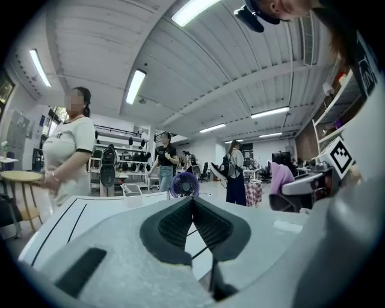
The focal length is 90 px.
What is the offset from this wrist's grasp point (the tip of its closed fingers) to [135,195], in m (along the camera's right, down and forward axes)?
(-0.326, 0.194, 0.320)

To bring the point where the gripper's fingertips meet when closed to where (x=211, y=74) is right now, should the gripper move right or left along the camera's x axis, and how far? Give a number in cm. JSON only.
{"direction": "right", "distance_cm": 40.7}

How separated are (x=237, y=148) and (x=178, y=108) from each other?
2.380 m

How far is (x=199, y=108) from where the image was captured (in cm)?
299.6

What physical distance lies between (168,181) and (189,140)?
4.534 meters

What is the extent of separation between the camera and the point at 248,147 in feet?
17.523

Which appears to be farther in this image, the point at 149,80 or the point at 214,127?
the point at 214,127

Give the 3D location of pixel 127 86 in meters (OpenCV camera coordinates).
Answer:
(-1.586, -1.576, 1.635)

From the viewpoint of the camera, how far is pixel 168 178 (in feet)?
5.159

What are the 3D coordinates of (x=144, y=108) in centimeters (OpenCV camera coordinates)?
(-176.6, -152.9, 290.8)

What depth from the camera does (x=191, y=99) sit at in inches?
100.01

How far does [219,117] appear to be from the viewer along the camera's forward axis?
349.8 cm

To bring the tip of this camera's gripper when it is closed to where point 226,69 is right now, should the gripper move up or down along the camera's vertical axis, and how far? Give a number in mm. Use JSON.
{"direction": "up", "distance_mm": 1783}

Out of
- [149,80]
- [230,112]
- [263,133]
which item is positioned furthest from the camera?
[263,133]

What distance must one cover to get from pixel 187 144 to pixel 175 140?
0.862 meters

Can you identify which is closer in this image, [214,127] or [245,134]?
[214,127]

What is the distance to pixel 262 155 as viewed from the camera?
4.836m

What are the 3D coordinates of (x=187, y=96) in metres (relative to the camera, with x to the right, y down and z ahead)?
(-0.151, -1.583, 2.397)

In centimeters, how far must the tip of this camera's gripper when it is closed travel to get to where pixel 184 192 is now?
37.4

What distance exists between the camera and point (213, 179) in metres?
5.334

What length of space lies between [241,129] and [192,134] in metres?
2.741

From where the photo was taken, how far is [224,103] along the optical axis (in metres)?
2.652

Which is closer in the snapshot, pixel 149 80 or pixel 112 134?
pixel 149 80

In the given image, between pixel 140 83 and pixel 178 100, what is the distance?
4.458 feet

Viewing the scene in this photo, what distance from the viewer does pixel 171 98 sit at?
245.7cm

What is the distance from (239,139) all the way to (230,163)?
166.60 inches

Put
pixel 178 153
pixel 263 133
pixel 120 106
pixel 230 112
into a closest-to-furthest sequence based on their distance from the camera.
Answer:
pixel 120 106
pixel 230 112
pixel 263 133
pixel 178 153
